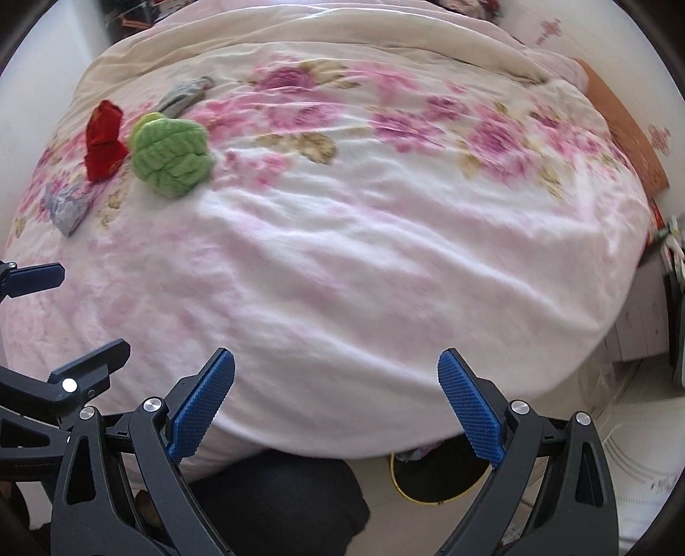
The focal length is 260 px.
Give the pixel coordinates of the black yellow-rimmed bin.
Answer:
(433, 475)

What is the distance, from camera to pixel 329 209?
22.9cm

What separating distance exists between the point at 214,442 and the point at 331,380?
11.4cm

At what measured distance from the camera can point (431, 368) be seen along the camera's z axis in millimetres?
195

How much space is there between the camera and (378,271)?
8.02 inches

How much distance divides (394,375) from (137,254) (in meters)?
0.258

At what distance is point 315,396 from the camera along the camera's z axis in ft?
0.599

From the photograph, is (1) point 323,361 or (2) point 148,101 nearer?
(1) point 323,361

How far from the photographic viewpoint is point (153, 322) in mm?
186

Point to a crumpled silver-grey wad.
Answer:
(64, 205)

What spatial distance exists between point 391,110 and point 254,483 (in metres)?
0.428

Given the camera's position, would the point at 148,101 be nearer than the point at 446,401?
No

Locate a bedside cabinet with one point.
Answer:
(647,317)

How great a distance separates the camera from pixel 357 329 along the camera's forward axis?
194 mm

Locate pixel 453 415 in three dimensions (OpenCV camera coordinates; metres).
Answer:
(0.109, 0.126, 0.208)

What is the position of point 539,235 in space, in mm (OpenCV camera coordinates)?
(217, -50, 218)

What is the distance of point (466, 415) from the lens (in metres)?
0.080

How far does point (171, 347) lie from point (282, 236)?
133 mm

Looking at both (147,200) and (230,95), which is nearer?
(147,200)

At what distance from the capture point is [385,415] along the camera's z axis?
19.2cm

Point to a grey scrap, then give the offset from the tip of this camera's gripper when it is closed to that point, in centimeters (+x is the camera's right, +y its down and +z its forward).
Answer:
(184, 94), offset (-21.3, -29.6, 12.2)
